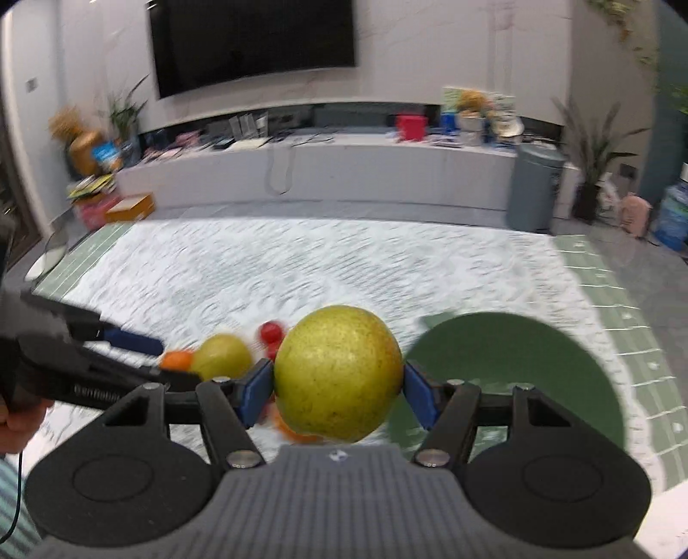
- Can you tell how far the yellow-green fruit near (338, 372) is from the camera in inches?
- 4.6 in
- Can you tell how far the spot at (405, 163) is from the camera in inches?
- 57.6 in
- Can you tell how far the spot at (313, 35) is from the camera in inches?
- 48.7 in
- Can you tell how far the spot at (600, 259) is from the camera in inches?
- 18.1 in
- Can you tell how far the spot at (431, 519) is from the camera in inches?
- 1.5 in
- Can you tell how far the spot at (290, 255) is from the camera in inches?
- 19.8 in
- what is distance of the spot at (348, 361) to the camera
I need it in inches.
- 4.6 in
